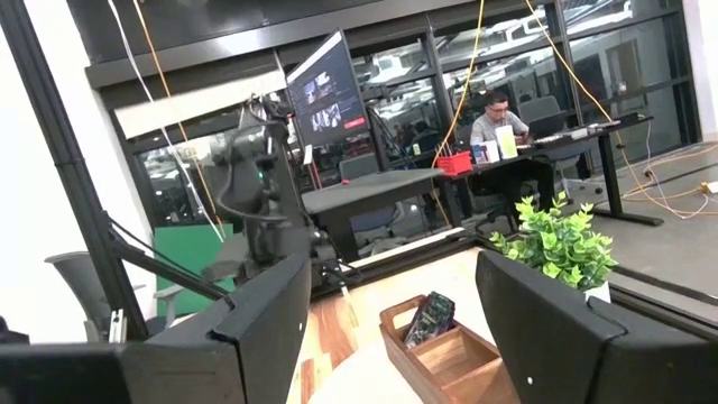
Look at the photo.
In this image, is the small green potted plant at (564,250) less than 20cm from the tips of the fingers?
No

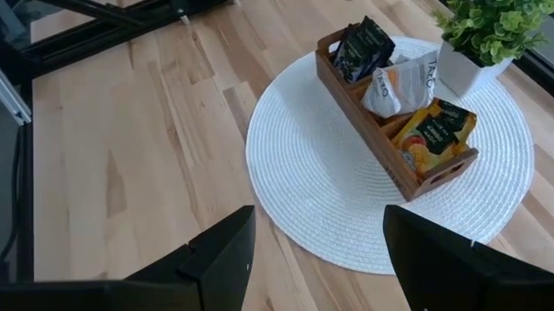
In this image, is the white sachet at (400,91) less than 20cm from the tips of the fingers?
No

